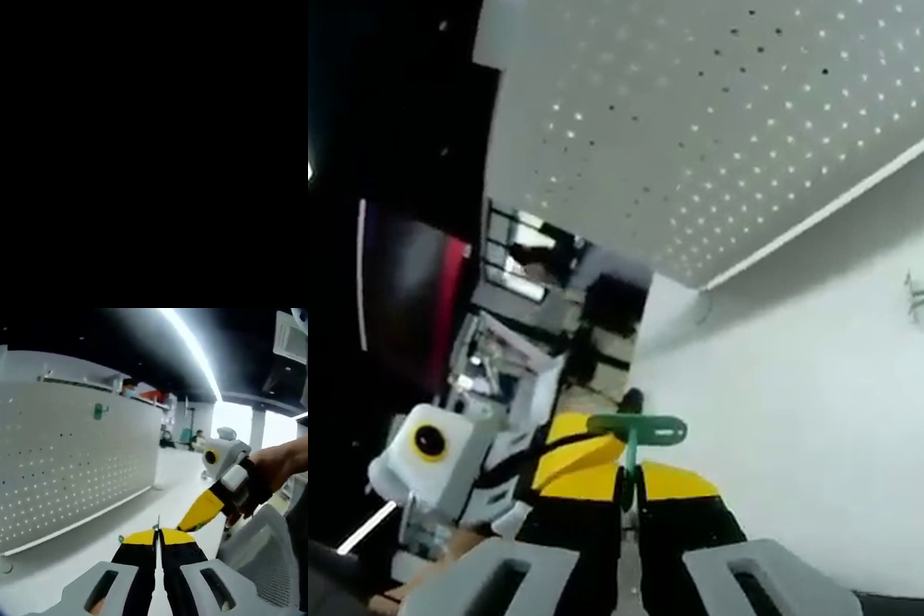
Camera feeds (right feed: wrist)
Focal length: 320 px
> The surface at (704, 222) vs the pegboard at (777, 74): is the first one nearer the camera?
no
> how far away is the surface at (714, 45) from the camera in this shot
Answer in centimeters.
18.6 centimeters
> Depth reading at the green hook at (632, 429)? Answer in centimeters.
13.2 centimeters
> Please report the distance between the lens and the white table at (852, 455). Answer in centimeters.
17.6 centimeters
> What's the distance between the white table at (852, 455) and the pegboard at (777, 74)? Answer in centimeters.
31.1 centimeters
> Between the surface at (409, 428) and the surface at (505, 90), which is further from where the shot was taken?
the surface at (505, 90)
